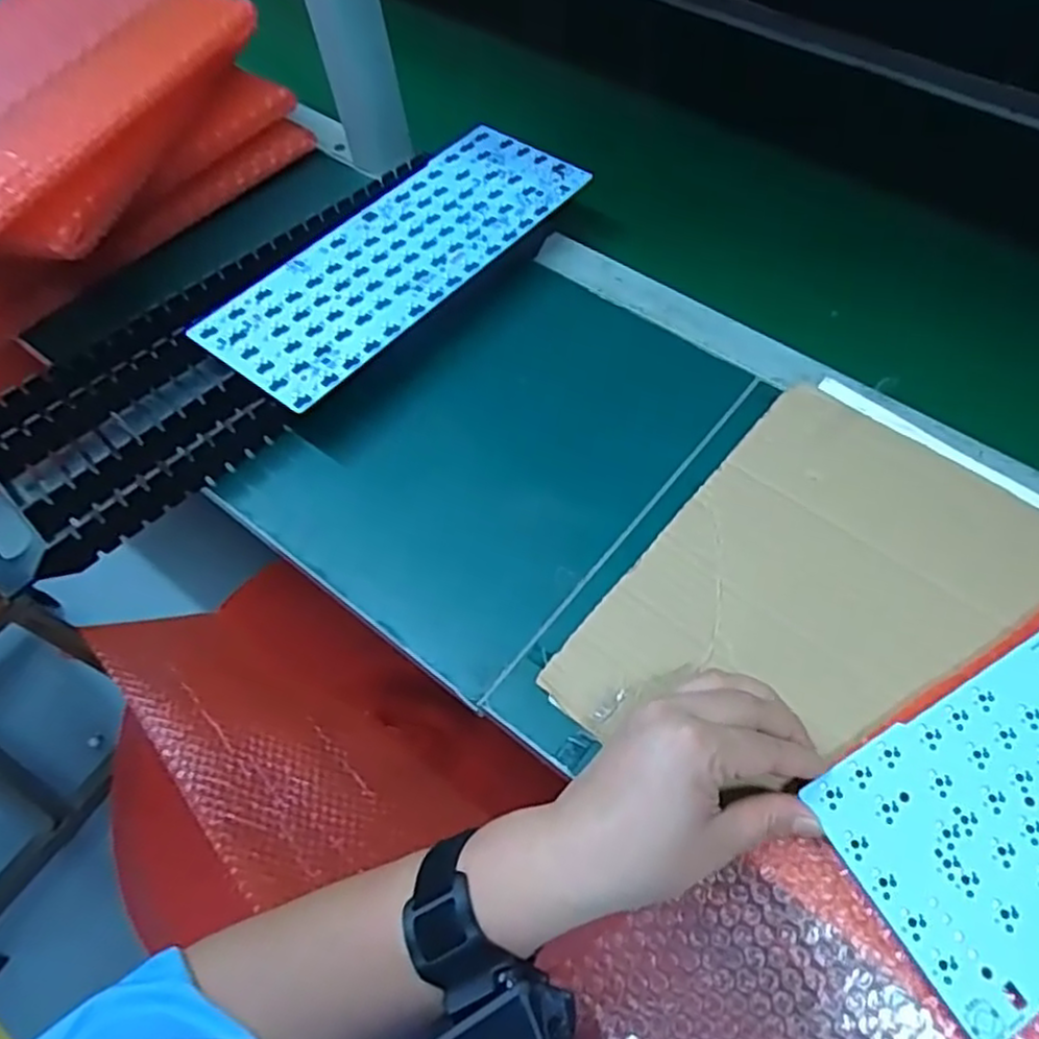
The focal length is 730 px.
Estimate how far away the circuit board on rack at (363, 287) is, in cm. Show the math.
Endpoints: (242, 377), (554, 156)
Physical span ≈ 28.9 cm
Span in pixels = sqrt((554 - 242)^2 + (377 - 156)^2) = 382 px
Distance from the camera = focal length * physical span / span in pixels = 730 * 28.9 / 382 = 55.2 cm
